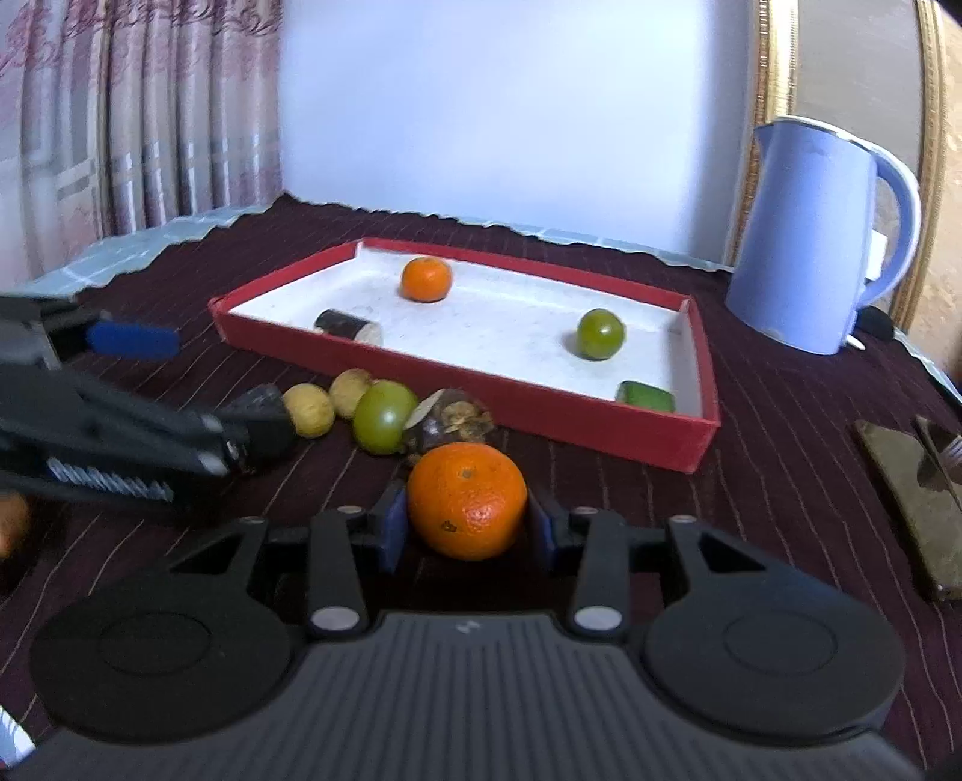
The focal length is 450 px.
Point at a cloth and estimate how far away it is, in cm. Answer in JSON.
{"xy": [783, 478], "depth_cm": 19.4}
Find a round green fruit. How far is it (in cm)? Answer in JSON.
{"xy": [385, 405], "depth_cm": 19.5}
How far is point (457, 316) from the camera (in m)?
0.34
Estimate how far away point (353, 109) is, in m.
0.95
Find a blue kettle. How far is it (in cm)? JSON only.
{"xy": [799, 288], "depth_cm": 33.4}
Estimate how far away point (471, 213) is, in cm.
96.1
